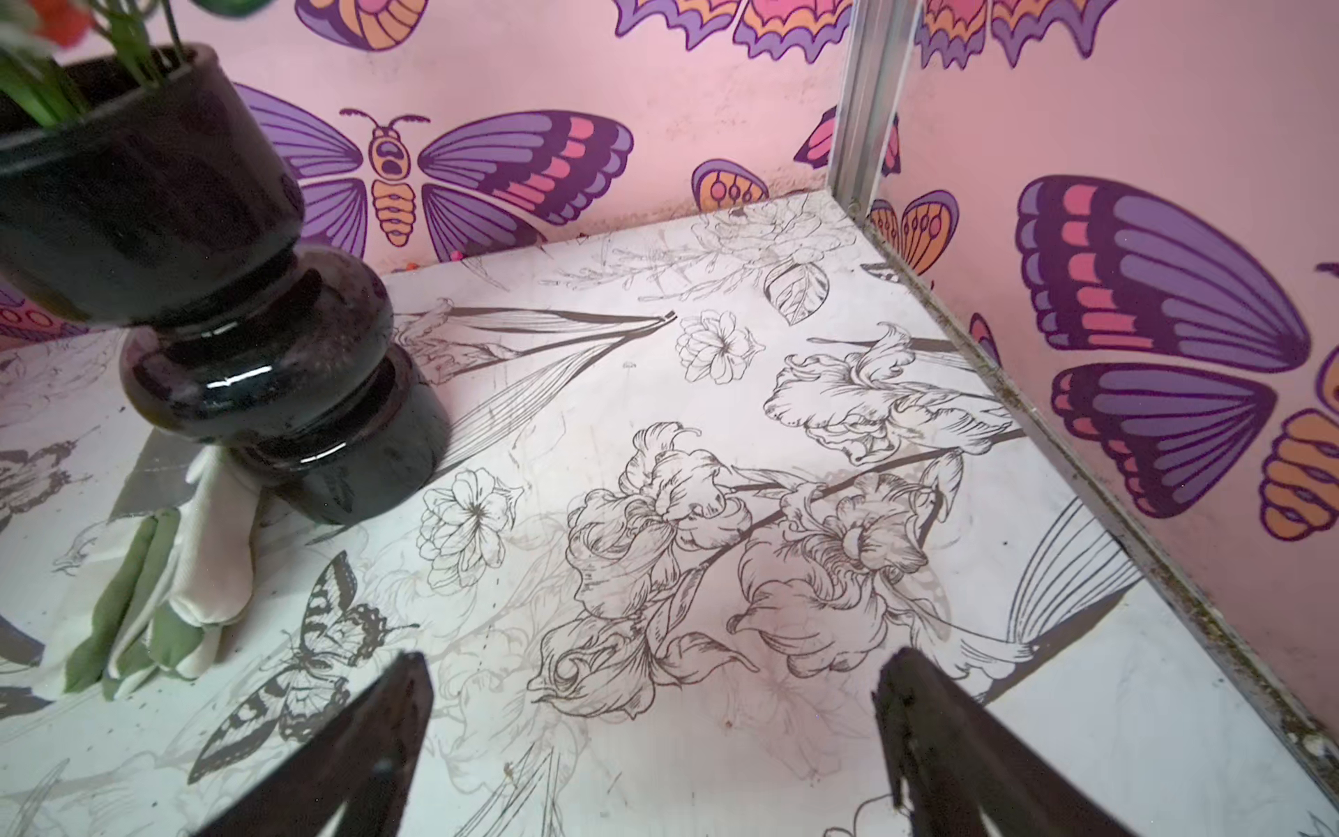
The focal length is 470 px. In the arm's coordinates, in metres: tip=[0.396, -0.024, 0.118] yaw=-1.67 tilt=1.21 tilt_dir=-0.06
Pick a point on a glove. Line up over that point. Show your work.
Glove: pixel (180, 572)
Going straight down, the gripper lands at: (686, 771)
Offset right in the image ≈ -0.194 m
Offset up in the image ≈ 0.052 m
Image right, in the arm's axes = (cos(yaw), sin(yaw)) = (cos(-1.67), sin(-1.67)) = (-0.099, -0.995)
Image up, in the arm's axes = (-sin(yaw), cos(yaw)) = (0.995, -0.099)
Move = offset right × image right + offset up × image up = -0.194 × (-0.099, -0.995) + 0.052 × (0.995, -0.099) = (0.071, 0.188) m
Goal = tip + move = (0.396, -0.024) + (0.071, 0.188) = (0.467, 0.164) m
Length of the move = √(0.071² + 0.188²) = 0.201 m
Lined up before moving (within 0.02 m)? 0.201 ≥ 0.02, so no
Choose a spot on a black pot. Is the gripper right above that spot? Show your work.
Black pot: pixel (239, 325)
Going straight down, the gripper lands at: (686, 771)
Offset right in the image ≈ -0.168 m
Offset up in the image ≈ 0.119 m
Image right, in the arm's axes = (cos(yaw), sin(yaw)) = (cos(-1.67), sin(-1.67)) = (-0.099, -0.995)
Image up, in the arm's axes = (-sin(yaw), cos(yaw)) = (0.995, -0.099)
Move = offset right × image right + offset up × image up = -0.168 × (-0.099, -0.995) + 0.119 × (0.995, -0.099) = (0.135, 0.155) m
Goal = tip + move = (0.396, -0.024) + (0.135, 0.155) = (0.531, 0.131) m
Length of the move = √(0.135² + 0.155²) = 0.206 m
Lined up (within 0.02 m)? 0.206 ≥ 0.02, so no
